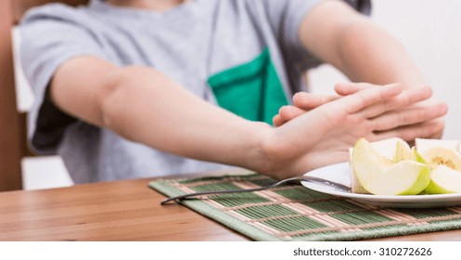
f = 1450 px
Q1. Find the real distance, not the image one, between the metal fork at pixel column 265, row 188 and the white plate at pixel column 423, row 200.
A1. 18.7 cm

Q2. I want to know how far the white plate at pixel column 423, row 200 is from the camera.
A2. 111.8 cm

